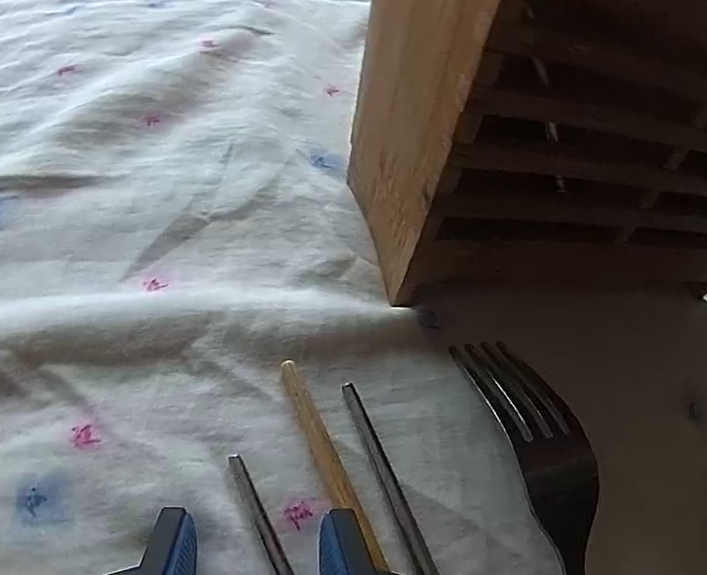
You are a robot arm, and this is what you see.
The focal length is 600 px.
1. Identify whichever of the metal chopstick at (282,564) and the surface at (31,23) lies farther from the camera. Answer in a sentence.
In terms of distance to the camera, between the metal chopstick at (282,564) and the surface at (31,23) the larger belongs to the surface at (31,23).
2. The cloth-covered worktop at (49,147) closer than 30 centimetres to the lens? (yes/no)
yes
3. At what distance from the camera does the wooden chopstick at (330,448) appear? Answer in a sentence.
The distance from the camera to the wooden chopstick at (330,448) is 13.5 centimetres.
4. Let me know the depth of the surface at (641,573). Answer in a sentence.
In this image, the depth of the surface at (641,573) is roughly 13.2 centimetres.
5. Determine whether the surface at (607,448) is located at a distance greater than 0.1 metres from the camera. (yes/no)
yes
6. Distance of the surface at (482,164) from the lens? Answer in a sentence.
Relative to the camera, the surface at (482,164) sits at a depth of 13.3 centimetres.
